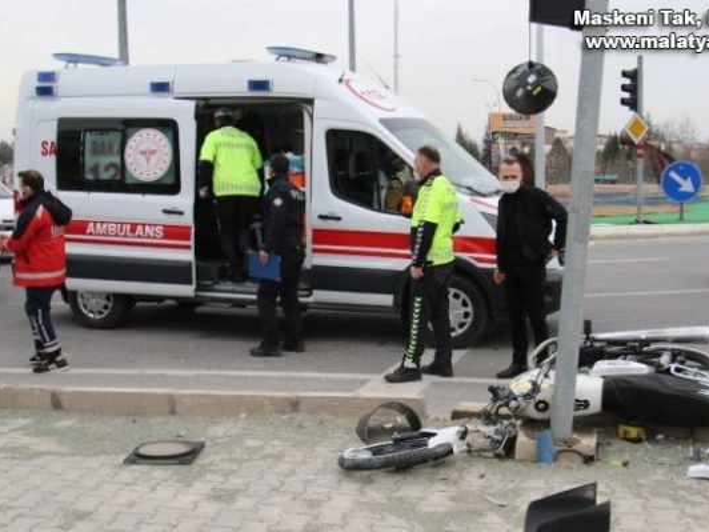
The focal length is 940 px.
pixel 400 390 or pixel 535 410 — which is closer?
pixel 535 410

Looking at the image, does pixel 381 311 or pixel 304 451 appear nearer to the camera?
pixel 304 451

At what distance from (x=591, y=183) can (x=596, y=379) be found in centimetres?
125

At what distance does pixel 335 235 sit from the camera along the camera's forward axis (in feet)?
29.1

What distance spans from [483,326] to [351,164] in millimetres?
1990

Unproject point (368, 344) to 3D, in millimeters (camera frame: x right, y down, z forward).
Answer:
(139, 777, 9266)

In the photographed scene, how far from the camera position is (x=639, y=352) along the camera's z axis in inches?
240

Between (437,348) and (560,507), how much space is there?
3920 millimetres

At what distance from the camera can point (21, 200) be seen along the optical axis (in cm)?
798

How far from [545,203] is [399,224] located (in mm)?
1687

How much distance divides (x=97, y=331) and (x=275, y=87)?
3351 millimetres

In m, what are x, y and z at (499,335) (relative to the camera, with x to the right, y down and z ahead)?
(1.47, 0.70, 9.47)

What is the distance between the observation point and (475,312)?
8524 millimetres

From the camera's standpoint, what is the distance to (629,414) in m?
5.42

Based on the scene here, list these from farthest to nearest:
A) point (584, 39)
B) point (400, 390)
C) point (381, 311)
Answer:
1. point (381, 311)
2. point (400, 390)
3. point (584, 39)

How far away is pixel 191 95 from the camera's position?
9.32 metres

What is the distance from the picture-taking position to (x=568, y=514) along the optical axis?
353cm

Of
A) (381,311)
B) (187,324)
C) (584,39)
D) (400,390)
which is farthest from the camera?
(187,324)

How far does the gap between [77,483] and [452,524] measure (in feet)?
6.75

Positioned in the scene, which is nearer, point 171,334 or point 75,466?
point 75,466

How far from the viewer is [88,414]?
6387mm

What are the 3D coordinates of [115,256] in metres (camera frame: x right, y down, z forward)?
(-2.44, -0.10, 9.64)

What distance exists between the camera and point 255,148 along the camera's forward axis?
9.32m
